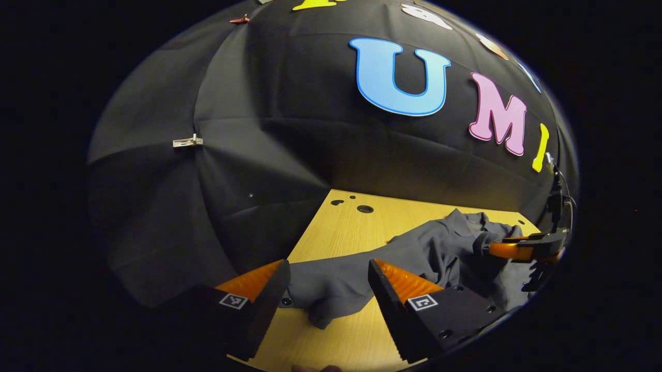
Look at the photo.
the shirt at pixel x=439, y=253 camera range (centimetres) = 27.0
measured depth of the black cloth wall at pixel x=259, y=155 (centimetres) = 52.1
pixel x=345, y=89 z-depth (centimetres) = 41.0
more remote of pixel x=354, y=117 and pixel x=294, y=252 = pixel x=354, y=117
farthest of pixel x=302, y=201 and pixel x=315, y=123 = pixel x=302, y=201
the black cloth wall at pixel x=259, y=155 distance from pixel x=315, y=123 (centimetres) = 22.5
